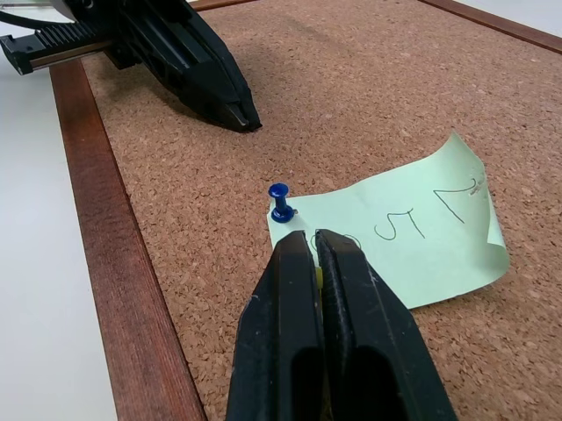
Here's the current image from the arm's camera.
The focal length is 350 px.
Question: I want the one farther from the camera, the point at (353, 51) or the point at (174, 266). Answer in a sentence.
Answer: Seen from the camera, of the point at (353, 51) and the point at (174, 266) the further one is the point at (353, 51).

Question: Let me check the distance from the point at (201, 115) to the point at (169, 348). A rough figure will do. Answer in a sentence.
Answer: The segment joining the point at (201, 115) and the point at (169, 348) has a length of 11 cm.

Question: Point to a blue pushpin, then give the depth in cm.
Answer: (281, 204), 12 cm

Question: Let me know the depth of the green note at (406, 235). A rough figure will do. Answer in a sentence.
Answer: In camera coordinates, the green note at (406, 235) has a depth of 11 cm.

